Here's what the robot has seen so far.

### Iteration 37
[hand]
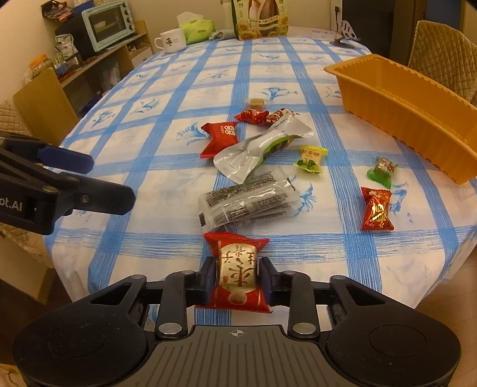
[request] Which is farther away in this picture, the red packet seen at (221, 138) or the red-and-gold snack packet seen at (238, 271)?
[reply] the red packet
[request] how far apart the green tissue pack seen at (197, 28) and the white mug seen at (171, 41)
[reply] 15.1 cm
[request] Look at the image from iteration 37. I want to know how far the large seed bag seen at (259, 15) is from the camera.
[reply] 60.0 cm
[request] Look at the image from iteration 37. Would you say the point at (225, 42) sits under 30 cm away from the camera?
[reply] no

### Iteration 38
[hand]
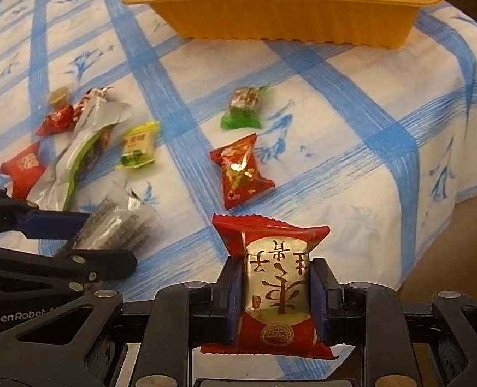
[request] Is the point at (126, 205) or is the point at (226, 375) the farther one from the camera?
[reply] the point at (126, 205)
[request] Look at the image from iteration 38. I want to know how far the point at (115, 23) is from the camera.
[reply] 45.0 cm
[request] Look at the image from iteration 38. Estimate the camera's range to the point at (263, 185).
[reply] 25.3 cm
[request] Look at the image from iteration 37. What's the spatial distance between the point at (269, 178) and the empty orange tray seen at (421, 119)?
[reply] 20.6 cm
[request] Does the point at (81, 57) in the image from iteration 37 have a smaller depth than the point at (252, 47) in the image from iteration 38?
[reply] no
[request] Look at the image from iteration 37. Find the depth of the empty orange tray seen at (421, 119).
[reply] 19.7 cm
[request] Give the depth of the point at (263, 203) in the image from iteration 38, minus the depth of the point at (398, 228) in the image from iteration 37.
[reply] 7.6 cm
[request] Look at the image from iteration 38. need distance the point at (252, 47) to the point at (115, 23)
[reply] 20.5 cm
